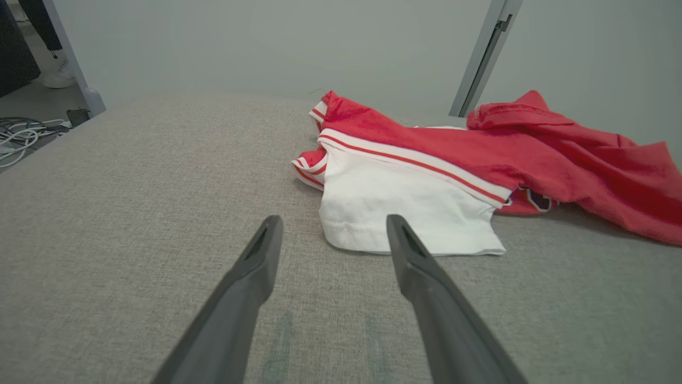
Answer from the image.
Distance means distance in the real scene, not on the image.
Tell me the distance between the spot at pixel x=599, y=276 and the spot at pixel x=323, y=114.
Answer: Around 26 cm, point to point.
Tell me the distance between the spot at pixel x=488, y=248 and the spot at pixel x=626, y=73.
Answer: Around 82 cm, point to point.
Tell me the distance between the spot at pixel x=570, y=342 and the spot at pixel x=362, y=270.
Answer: Around 13 cm, point to point.
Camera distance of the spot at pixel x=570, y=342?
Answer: 15 cm.
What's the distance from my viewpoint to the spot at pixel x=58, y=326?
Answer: About 13 cm from the camera.
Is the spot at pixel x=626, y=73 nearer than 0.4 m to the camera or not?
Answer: No
